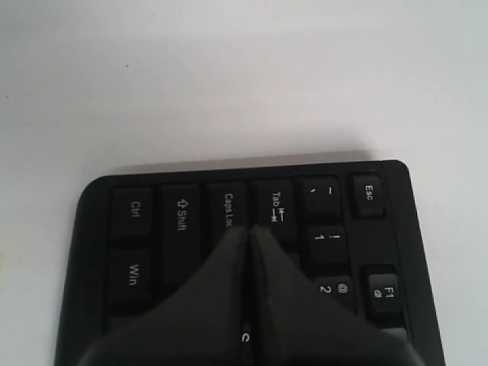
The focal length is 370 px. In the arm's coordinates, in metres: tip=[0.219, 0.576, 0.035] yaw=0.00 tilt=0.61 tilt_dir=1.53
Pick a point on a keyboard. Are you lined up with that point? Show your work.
Keyboard: pixel (343, 219)
Spot straight below the gripper: (241, 271)
Error right in the image ≈ 0.039 m
Error up in the image ≈ 0.021 m
Image right, in the arm's axes = (cos(yaw), sin(yaw)) = (cos(0.00), sin(0.00)) = (1.000, 0.000)
Image up, in the arm's axes = (-sin(yaw), cos(yaw)) = (0.000, 1.000)
Move = error right × image right + error up × image up = 0.039 × (1.000, 0.000) + 0.021 × (0.000, 1.000) = (0.039, 0.021) m
Goal = tip + move = (0.219, 0.576) + (0.039, 0.021) = (0.258, 0.597) m
Distance to move = √(0.039² + 0.021²) = 0.044 m
Lined up (within 0.02 m)? 0.044 ≥ 0.02, so no
